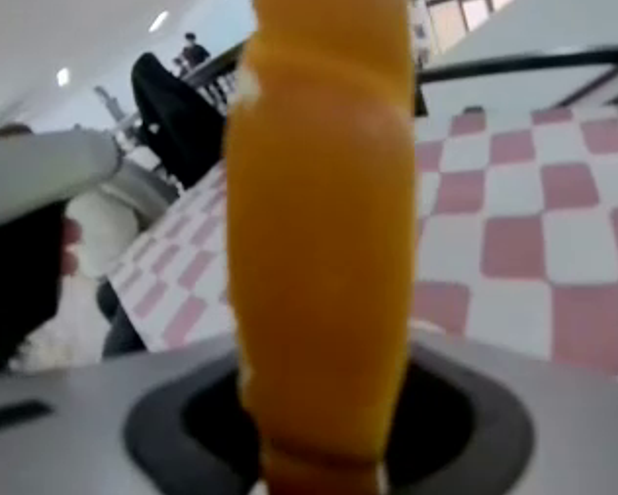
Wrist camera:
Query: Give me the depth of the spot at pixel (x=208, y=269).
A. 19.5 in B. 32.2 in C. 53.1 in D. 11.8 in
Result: A. 19.5 in
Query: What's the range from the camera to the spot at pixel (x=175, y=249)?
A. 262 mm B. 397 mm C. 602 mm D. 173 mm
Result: C. 602 mm
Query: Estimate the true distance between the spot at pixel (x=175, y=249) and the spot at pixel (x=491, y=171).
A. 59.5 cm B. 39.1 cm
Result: A. 59.5 cm
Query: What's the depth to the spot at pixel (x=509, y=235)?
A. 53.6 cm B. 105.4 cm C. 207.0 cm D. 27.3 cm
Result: D. 27.3 cm
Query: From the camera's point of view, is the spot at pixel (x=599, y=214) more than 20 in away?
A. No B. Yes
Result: A. No
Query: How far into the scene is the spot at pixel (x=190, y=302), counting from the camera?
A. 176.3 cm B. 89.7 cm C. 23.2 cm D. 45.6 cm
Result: D. 45.6 cm
